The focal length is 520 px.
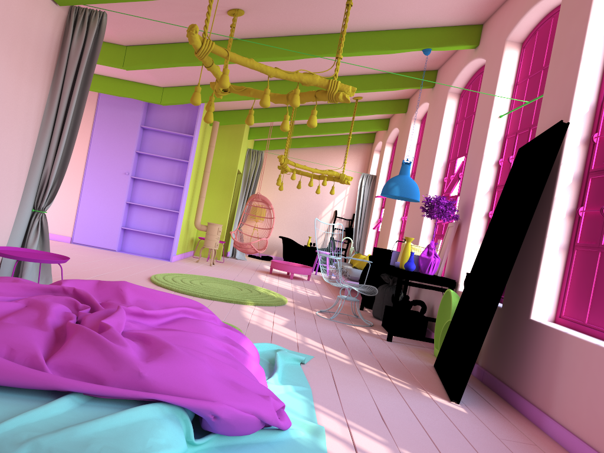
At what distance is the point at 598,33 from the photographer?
4.14 metres

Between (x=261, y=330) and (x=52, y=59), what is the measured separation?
3.25 metres

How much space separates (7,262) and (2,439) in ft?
11.2

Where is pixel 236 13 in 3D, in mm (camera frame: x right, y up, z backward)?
(-737, 2459, -5865)

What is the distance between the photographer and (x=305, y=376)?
388 centimetres

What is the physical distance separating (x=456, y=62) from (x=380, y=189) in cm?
531

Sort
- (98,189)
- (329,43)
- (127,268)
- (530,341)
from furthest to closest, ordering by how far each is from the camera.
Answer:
(98,189)
(127,268)
(329,43)
(530,341)

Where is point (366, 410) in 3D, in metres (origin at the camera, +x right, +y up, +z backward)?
(0.41, -1.14, -3.34)

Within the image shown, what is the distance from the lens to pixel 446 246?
249 inches

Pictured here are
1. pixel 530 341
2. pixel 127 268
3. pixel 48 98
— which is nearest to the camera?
pixel 530 341

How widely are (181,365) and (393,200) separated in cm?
867

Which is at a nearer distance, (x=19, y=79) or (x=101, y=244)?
(x=19, y=79)

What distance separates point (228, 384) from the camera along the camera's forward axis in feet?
8.16

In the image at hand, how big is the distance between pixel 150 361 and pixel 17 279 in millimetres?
1600

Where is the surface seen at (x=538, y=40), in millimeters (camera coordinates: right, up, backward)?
(2504, 2030, -5545)

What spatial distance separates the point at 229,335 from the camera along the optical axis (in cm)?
343

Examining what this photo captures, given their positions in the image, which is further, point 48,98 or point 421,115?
point 421,115

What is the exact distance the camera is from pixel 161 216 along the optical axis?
977cm

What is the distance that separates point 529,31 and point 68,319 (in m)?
5.47

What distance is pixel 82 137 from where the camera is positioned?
9.47 meters

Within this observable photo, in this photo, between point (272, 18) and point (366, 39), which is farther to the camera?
point (366, 39)

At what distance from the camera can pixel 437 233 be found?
782 centimetres

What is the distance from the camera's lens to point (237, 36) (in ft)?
21.8
